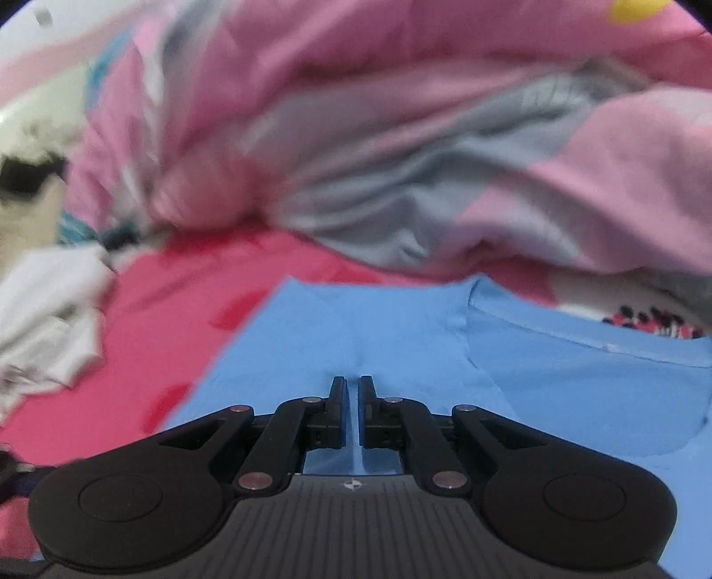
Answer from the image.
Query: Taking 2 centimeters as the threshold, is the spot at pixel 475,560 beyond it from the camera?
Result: yes
